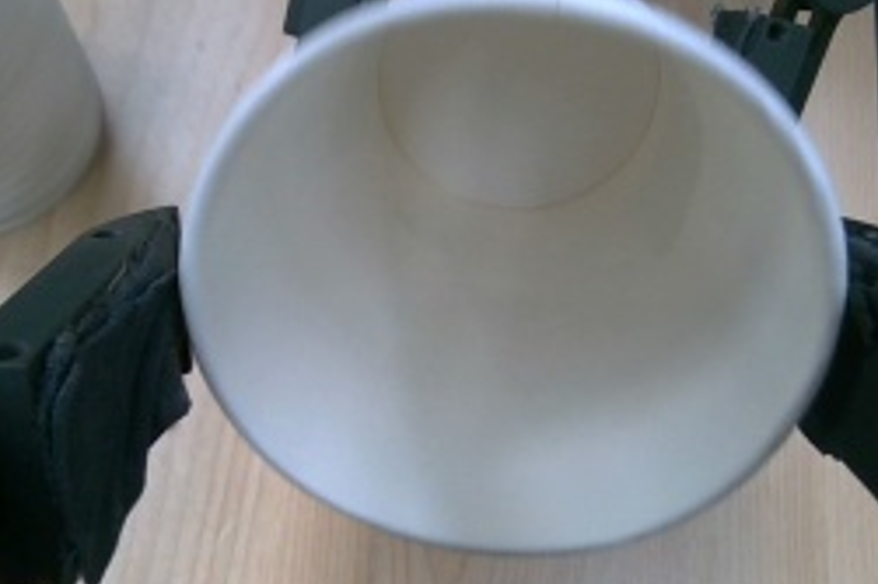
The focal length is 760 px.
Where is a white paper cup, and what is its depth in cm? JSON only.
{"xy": [512, 250], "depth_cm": 13.4}
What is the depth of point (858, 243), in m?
0.09
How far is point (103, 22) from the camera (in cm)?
22.9
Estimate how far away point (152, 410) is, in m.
0.08
